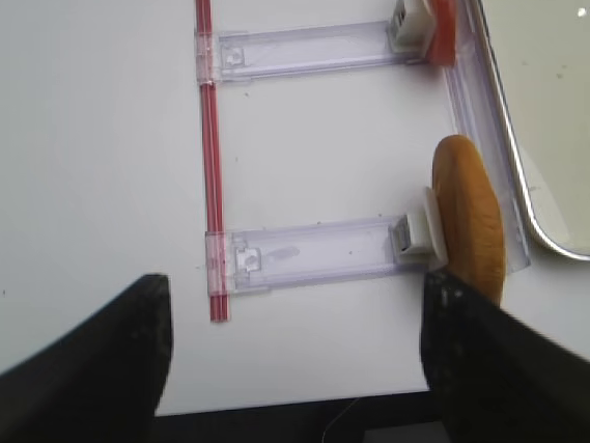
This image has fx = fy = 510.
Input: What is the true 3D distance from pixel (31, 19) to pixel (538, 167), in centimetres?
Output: They're about 35.7 cm apart.
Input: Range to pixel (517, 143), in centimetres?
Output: Approximately 32.6 cm.
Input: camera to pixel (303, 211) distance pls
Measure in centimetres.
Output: I'd estimate 31.9 cm.
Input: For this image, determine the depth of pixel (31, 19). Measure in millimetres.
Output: Approximately 352 mm.
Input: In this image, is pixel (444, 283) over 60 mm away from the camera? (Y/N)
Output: Y
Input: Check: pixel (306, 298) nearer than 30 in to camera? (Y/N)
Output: Y
